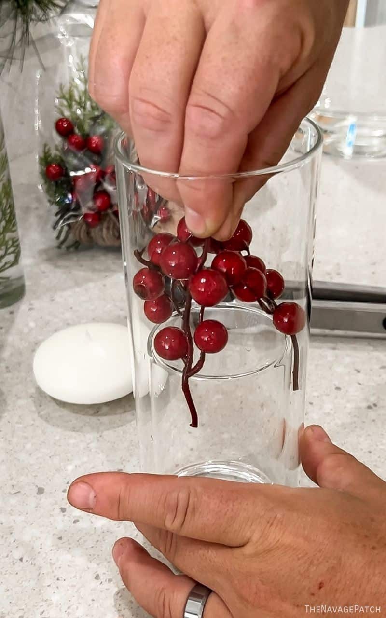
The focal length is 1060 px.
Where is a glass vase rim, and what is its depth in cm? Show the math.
Location: (229, 175)
Edge pixels: (123, 166), (320, 149)
Apparent span = sqrt((320 - 123)**2 + (166 - 149)**2) = 198 px
True span ~ 9.4 cm
Depth = focal length * true span / apparent span = 1060 * 9.4 / 198 = 50.3 cm
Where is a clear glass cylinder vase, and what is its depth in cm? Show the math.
Location: (255, 354)
Edge pixels: (217, 475), (222, 176)
Apparent span = sqrt((222 - 217)**2 + (475 - 176)**2) = 299 px
True span ~ 16.4 cm
Depth = focal length * true span / apparent span = 1060 * 16.4 / 299 = 58.1 cm
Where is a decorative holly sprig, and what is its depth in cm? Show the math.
Location: (207, 294)
Edge pixels: (134, 253), (299, 331)
Apparent span = sqrt((299 - 134)**2 + (331 - 253)**2) = 183 px
True span ~ 9.3 cm
Depth = focal length * true span / apparent span = 1060 * 9.3 / 183 = 53.9 cm
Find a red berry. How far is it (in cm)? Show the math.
Location: (178, 260)
Edge pixels: (159, 262), (198, 259)
Apparent span = sqrt((198 - 159)**2 + (262 - 259)**2) = 39 px
True span ~ 1.9 cm
Depth = focal length * true span / apparent span = 1060 * 1.9 / 39 = 51.6 cm
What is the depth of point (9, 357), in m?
0.749
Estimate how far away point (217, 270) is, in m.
0.519
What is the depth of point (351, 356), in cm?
73.9
